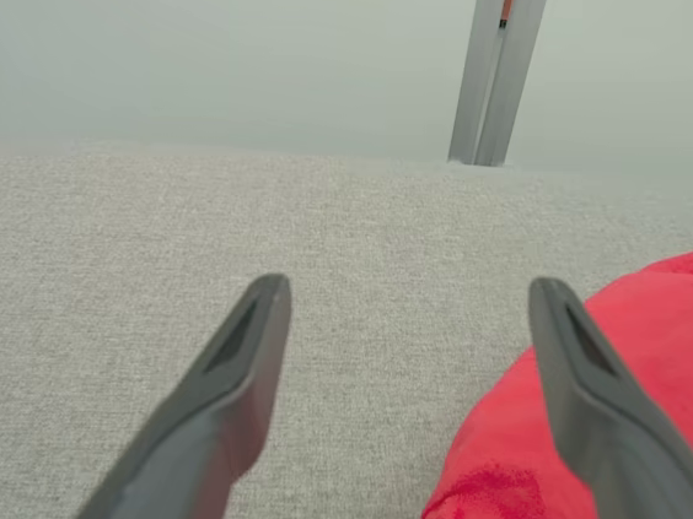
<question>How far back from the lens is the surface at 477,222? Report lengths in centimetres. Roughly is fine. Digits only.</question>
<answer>37</answer>
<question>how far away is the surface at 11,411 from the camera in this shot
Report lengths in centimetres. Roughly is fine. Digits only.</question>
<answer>23</answer>
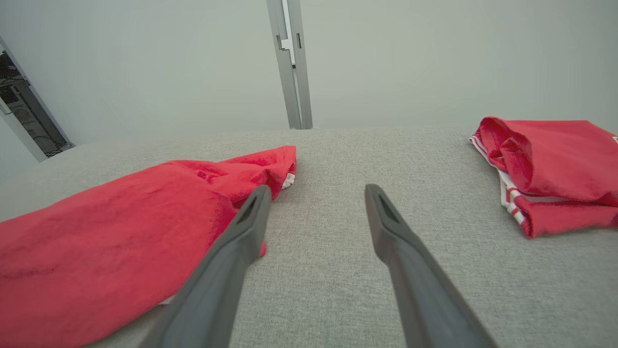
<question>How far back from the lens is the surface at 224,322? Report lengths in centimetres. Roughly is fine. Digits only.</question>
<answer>6</answer>
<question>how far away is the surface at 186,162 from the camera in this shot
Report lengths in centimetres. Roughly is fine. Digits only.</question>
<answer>27</answer>
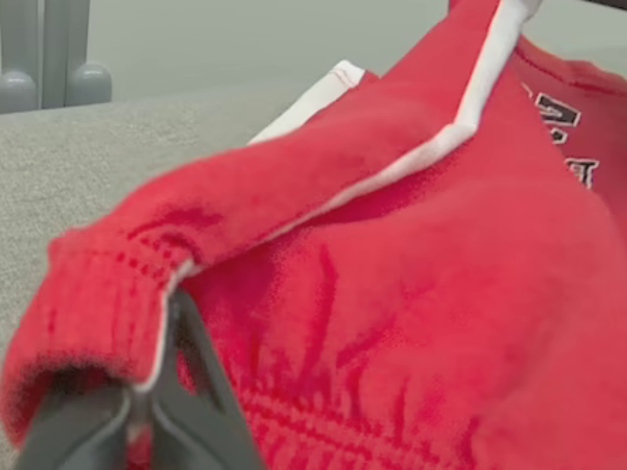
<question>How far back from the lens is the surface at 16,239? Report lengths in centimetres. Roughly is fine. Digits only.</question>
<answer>21</answer>
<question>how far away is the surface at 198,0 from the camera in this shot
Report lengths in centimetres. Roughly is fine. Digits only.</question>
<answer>61</answer>
